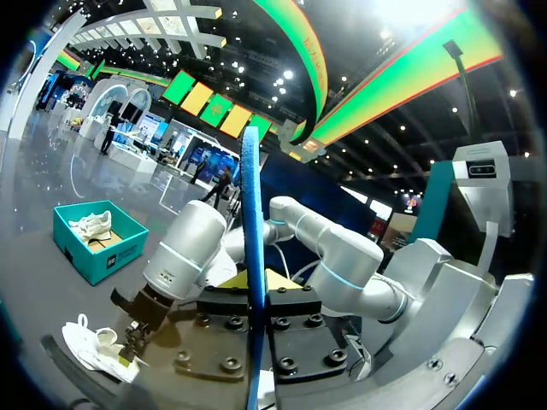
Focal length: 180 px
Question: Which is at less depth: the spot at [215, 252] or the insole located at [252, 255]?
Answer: the insole located at [252, 255]

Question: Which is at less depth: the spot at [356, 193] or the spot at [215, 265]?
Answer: the spot at [215, 265]

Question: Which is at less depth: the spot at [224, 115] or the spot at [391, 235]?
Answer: the spot at [391, 235]

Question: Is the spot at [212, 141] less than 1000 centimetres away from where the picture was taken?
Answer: yep

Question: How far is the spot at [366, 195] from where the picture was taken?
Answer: 767 centimetres

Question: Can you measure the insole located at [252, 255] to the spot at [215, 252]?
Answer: 28 centimetres

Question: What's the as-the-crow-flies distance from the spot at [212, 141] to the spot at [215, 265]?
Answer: 760 centimetres

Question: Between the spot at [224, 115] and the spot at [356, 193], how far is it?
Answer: 689 centimetres

